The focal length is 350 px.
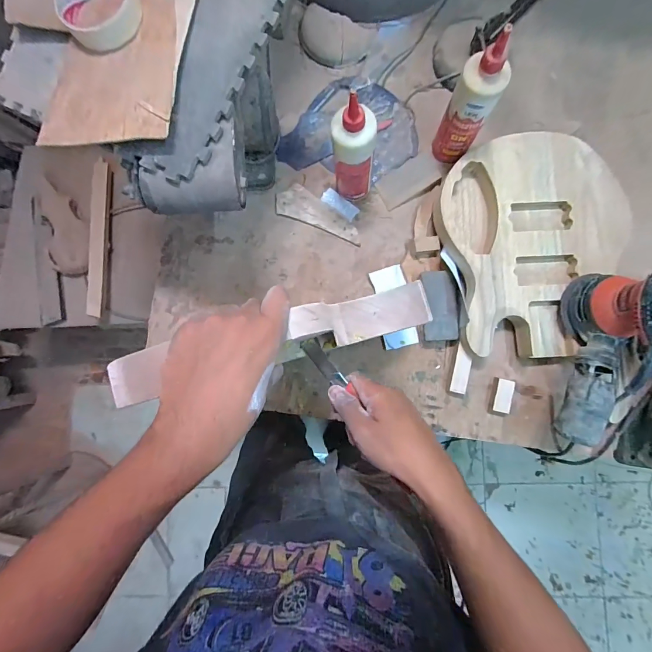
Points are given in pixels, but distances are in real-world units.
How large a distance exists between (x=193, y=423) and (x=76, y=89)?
40.6 cm

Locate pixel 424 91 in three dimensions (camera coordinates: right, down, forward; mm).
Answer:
(188, -448, 666)

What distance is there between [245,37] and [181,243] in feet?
1.209

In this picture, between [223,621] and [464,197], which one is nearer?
[223,621]

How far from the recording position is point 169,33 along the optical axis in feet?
1.278

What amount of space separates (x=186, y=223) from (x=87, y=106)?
28.3cm

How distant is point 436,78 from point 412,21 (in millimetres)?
116

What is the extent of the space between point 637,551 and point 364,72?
174.5cm

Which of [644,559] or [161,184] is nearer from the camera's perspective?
[161,184]

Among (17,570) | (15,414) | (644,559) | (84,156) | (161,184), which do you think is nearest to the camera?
(17,570)

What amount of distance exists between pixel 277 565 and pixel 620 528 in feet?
4.991

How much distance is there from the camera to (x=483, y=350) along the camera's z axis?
0.604 meters

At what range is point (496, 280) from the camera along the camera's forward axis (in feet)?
1.897

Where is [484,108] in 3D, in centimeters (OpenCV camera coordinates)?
(23.6, -32.3, 51.9)

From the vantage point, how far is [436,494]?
1.024 feet

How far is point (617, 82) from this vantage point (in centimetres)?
63.8

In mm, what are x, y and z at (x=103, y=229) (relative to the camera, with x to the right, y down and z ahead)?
(-661, -288, 1038)

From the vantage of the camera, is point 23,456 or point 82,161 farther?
point 23,456

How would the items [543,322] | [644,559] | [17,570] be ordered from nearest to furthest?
[17,570] < [543,322] < [644,559]

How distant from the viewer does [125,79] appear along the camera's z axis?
1.270 feet

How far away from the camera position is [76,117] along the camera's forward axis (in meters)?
0.381

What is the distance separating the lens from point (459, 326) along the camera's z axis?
0.610 meters

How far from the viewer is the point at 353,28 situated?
2.145 ft
